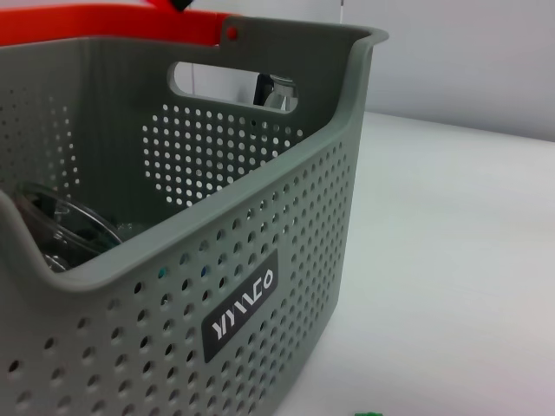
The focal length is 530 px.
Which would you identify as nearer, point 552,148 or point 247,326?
point 247,326

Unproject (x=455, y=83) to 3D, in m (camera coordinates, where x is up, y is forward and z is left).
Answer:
(0.204, 0.846, -0.292)

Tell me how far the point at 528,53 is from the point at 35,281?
32.83 inches

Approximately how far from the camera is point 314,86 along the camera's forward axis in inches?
14.26

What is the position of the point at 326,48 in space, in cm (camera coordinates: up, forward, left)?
(10.7, 34.6, -3.5)

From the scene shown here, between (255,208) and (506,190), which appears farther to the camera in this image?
(506,190)

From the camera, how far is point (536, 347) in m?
0.36

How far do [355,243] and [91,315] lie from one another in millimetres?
364

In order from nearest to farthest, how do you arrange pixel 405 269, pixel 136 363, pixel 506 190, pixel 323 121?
pixel 136 363
pixel 323 121
pixel 405 269
pixel 506 190

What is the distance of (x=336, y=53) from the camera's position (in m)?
0.34

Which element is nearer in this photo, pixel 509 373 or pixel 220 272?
pixel 220 272

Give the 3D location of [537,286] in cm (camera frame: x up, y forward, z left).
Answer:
(-6.0, 42.8, -21.2)

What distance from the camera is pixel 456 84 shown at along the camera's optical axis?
846 millimetres

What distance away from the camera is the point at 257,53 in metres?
0.38

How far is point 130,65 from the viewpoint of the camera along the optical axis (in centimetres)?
42.1

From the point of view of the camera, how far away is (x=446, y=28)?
2.688ft

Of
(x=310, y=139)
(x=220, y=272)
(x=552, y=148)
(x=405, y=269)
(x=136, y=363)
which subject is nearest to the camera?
(x=136, y=363)

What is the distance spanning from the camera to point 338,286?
14.54 inches

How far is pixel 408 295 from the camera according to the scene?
1.348 feet

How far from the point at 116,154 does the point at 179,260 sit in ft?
1.00

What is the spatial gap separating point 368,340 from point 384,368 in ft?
0.09

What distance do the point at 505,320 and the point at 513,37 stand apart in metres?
0.56

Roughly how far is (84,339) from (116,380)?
2.4 centimetres
